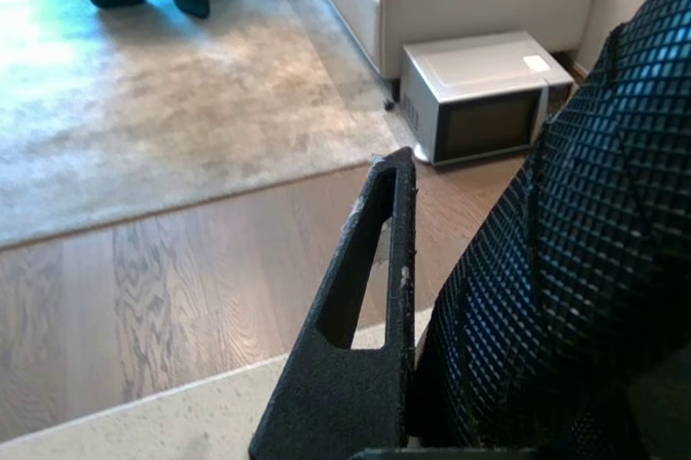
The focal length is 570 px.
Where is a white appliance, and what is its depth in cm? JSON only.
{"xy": [485, 84], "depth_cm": 178.5}
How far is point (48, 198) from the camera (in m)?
1.811
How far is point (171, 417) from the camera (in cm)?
44.6
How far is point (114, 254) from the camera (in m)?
1.666
